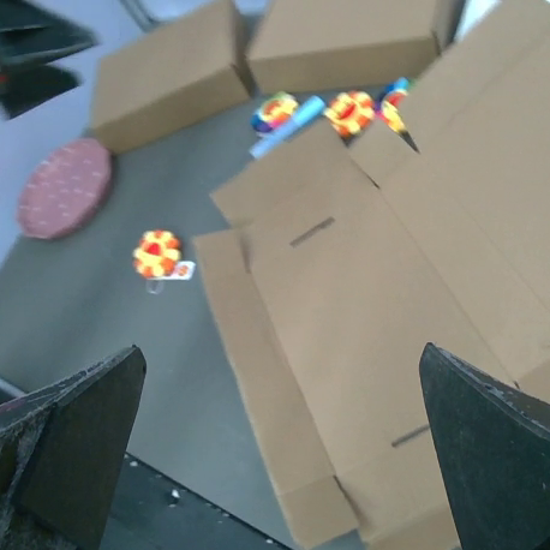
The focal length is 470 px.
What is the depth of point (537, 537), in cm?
8.1
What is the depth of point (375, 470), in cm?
42.6
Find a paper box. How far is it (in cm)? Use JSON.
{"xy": [185, 72], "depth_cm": 69.8}
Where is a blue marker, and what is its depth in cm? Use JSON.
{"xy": [310, 111], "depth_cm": 62.9}
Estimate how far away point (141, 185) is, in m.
0.728
